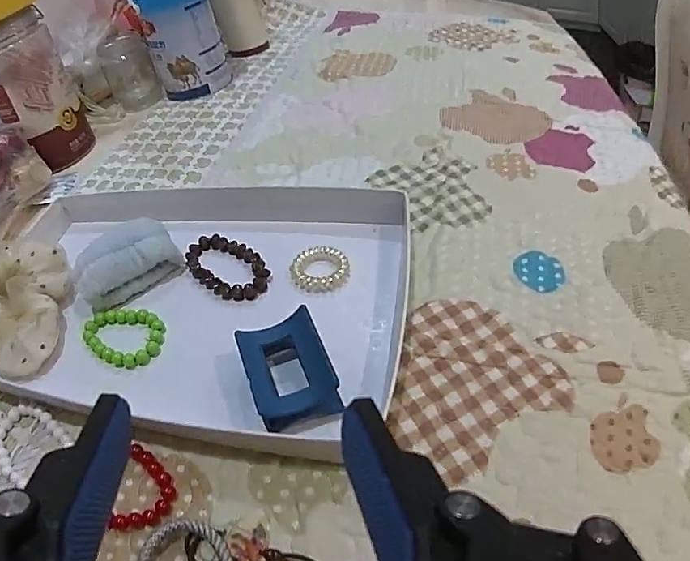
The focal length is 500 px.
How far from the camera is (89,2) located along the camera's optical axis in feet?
2.361

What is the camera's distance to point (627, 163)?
438mm

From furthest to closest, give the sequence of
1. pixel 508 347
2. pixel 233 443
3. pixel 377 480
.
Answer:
pixel 508 347 → pixel 233 443 → pixel 377 480

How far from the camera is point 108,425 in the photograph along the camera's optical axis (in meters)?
0.098

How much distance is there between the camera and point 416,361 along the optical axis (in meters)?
0.309

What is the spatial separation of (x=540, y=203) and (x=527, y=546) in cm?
37.4

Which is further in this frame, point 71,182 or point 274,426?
point 71,182

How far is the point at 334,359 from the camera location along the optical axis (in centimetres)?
31.4

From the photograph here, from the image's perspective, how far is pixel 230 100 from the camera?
610 millimetres

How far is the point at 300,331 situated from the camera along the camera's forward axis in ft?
0.967

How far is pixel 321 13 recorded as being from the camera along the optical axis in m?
0.825

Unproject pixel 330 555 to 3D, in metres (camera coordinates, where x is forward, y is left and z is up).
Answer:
(0.228, 0.001, -0.140)

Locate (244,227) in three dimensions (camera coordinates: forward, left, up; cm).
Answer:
(41.2, 8.5, 4.5)

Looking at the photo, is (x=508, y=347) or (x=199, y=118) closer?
(x=508, y=347)

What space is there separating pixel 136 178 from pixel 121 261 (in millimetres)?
192

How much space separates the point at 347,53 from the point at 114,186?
1.306 ft

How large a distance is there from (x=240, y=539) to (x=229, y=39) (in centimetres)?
70.4

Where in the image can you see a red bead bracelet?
(157, 488)
